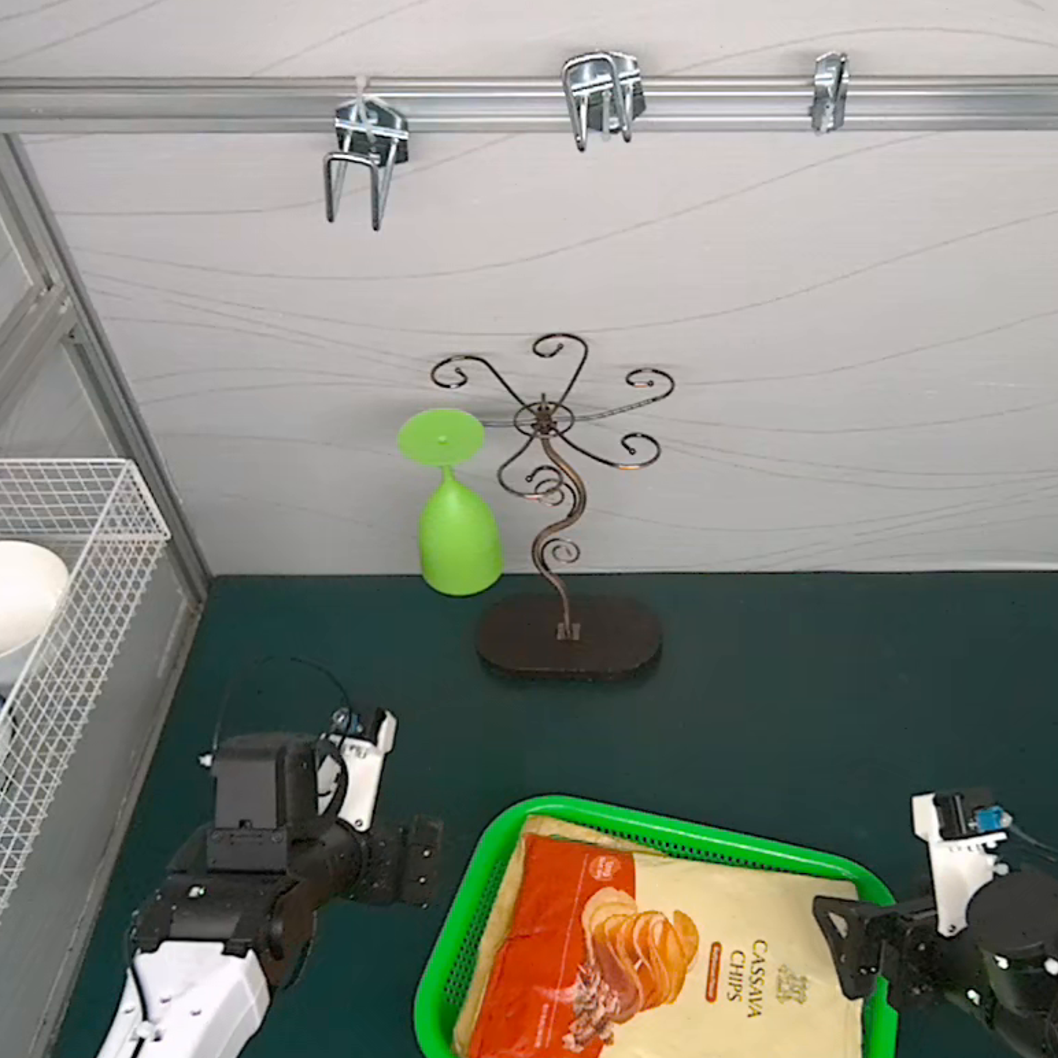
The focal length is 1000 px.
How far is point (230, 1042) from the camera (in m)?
0.527
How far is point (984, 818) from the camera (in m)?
0.637
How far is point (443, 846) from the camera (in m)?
0.756
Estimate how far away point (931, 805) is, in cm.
66.3
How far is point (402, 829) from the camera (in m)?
0.729
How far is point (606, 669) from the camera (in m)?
1.131
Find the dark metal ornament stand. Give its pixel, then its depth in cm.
(525, 637), 117.1 cm
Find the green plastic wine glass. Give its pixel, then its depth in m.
(462, 563), 0.988 m
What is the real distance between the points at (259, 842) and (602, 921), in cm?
29.8
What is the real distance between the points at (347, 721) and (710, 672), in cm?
54.3
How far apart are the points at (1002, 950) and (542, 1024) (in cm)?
37.2
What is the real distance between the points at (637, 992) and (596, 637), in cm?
49.4
